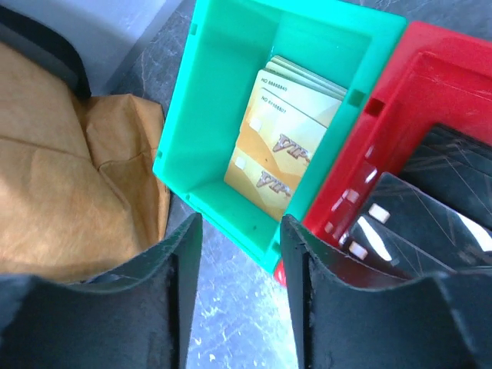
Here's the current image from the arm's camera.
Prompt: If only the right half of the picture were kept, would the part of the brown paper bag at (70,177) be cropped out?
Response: yes

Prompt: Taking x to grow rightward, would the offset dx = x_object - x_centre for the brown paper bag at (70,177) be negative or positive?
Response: negative

